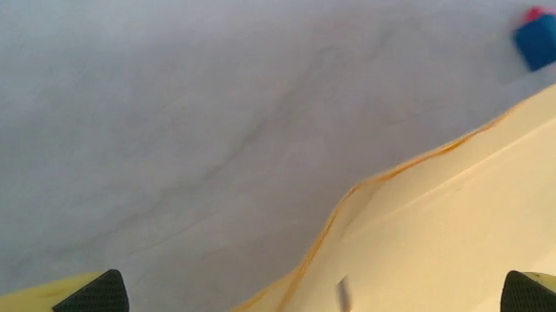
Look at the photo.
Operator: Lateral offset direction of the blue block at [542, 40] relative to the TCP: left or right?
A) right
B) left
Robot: A
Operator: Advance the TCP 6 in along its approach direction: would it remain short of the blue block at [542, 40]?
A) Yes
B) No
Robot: A
